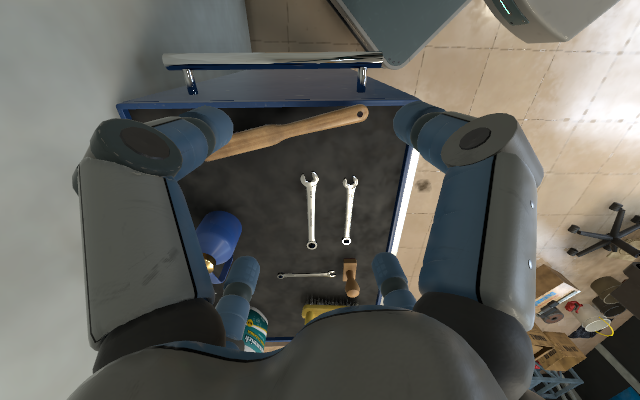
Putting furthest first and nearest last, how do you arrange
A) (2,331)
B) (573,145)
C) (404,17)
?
(573,145), (404,17), (2,331)

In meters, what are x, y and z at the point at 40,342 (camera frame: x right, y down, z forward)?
(-0.299, 0.152, 0.250)

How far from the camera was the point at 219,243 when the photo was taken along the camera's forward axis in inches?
15.94

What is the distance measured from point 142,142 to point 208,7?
2.787 feet

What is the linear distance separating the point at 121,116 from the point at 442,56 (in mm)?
1345

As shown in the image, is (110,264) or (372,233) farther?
(372,233)

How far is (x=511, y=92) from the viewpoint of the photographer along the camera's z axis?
4.119ft

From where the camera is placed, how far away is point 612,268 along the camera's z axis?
2.033 metres

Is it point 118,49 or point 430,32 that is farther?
point 430,32

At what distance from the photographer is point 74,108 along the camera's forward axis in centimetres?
29.1

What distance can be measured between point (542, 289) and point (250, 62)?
264.6cm

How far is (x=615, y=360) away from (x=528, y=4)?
4.230m

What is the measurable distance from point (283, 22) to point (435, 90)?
2.724 feet

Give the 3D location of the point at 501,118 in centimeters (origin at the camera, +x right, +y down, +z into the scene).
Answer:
(5.3, -2.4, 6.8)

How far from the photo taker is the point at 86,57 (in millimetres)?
307

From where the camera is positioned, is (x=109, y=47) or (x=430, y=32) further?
(x=430, y=32)

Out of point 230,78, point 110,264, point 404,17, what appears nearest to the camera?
point 110,264

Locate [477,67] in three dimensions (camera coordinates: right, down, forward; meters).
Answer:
(0.799, -0.672, 1.189)

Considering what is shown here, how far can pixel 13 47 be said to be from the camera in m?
0.233

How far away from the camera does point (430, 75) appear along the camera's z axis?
1203 mm

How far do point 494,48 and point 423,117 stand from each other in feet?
4.911

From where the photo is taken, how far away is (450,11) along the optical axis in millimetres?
868

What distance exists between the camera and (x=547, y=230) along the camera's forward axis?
1783 mm
